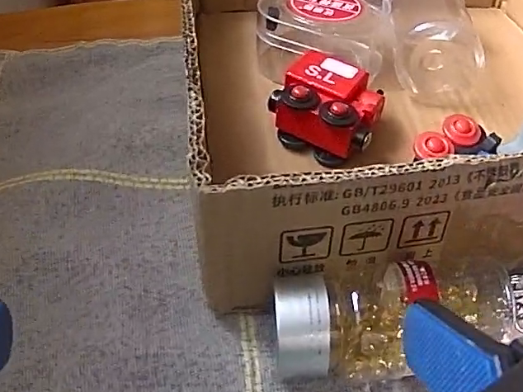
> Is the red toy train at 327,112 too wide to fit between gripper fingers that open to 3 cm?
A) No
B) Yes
B
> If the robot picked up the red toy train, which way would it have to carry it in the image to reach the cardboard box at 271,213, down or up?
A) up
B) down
B
